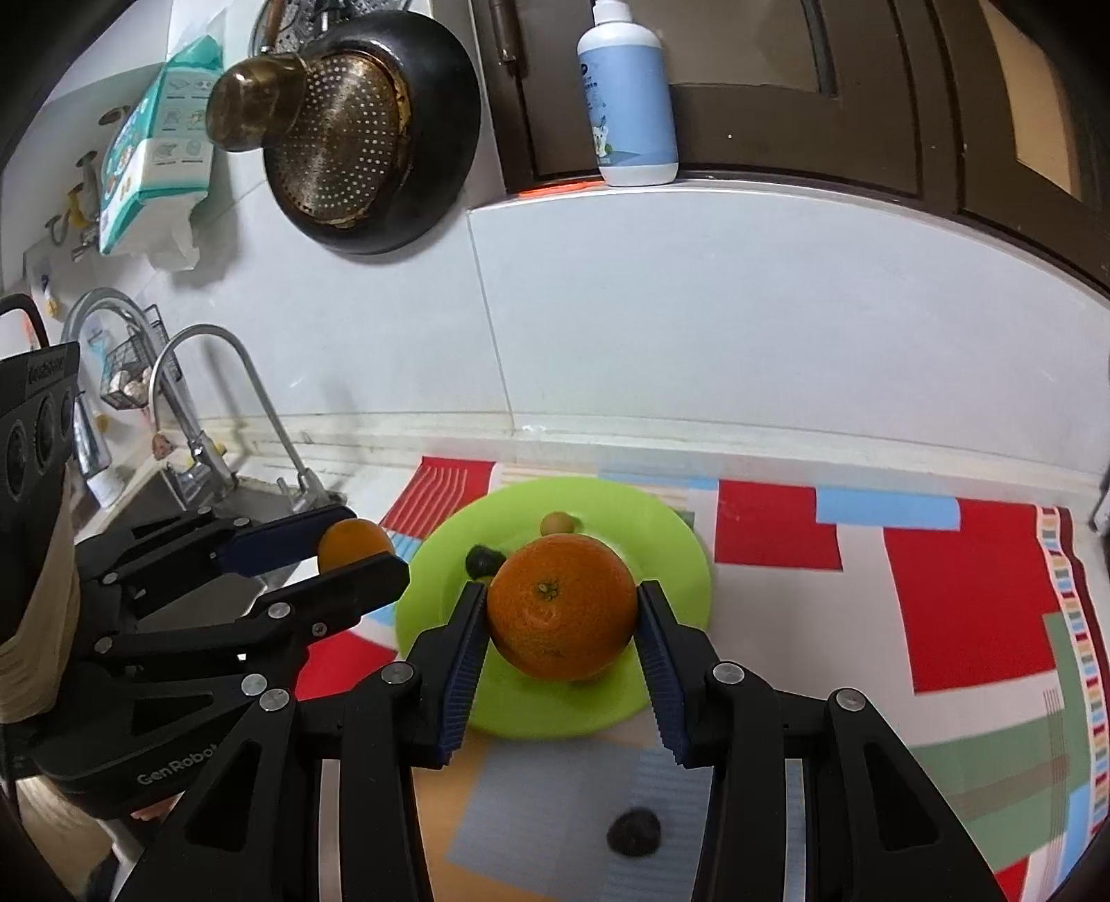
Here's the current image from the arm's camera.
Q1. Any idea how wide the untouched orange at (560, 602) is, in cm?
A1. Looks like 3.7 cm.

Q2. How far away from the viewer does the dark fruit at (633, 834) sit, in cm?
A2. Roughly 14.7 cm from the viewpoint.

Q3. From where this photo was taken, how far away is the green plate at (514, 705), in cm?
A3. 22.0 cm or so.

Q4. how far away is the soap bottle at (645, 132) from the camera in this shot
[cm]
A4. The camera is 21.0 cm from the soap bottle at (645, 132).

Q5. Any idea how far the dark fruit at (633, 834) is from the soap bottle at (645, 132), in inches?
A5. That's roughly 15.8 in.

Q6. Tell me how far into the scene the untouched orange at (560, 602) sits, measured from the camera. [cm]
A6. Looks like 9.7 cm.

